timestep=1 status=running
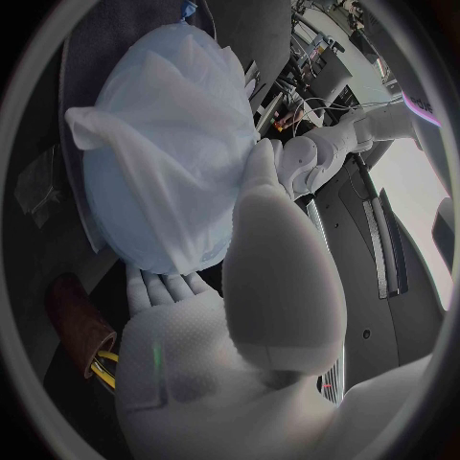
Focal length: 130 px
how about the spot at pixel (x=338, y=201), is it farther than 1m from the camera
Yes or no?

yes

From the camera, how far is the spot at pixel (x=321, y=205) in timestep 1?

2.14m

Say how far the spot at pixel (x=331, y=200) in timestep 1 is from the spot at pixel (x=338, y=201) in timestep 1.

0.16m

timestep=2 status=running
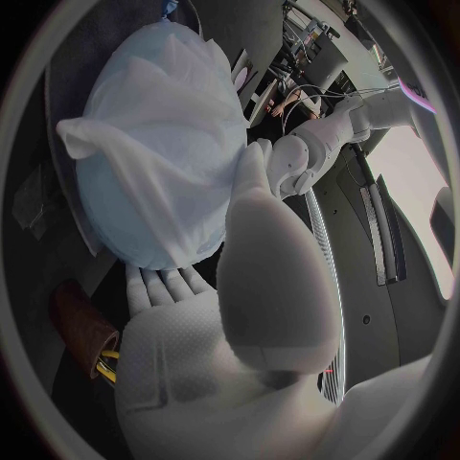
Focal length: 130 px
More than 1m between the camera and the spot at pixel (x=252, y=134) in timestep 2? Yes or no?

yes

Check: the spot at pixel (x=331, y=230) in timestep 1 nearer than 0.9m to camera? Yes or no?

no

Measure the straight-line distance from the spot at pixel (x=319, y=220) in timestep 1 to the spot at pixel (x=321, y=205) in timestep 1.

0.32m

